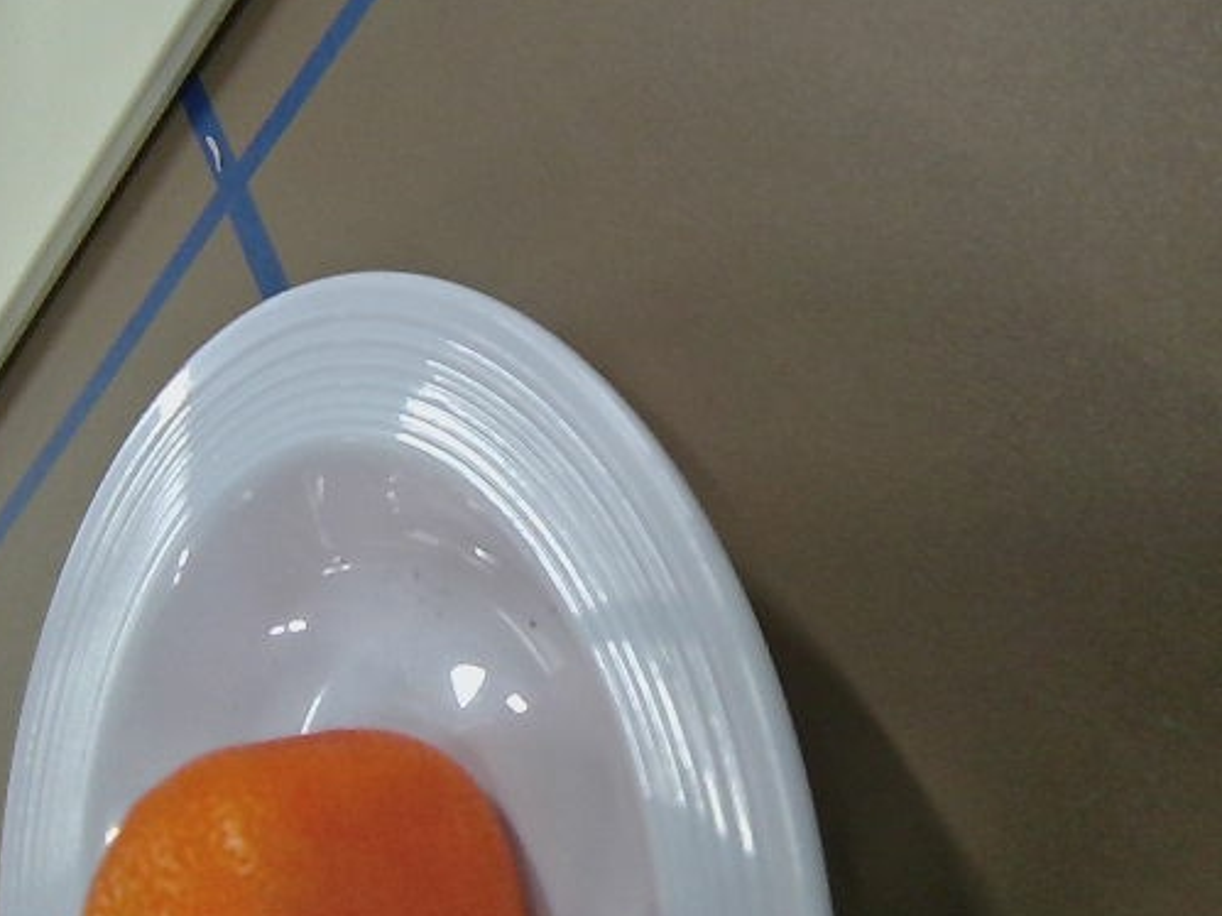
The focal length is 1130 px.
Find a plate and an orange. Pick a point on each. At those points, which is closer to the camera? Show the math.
Plate: at (385, 513), depth ≈ 20.3 cm
Orange: at (326, 855), depth ≈ 16.2 cm
Comparison: 16.2 < 20.3
Closer: orange
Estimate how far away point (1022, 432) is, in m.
0.164
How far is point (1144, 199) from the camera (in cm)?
15.9
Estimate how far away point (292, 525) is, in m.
0.216
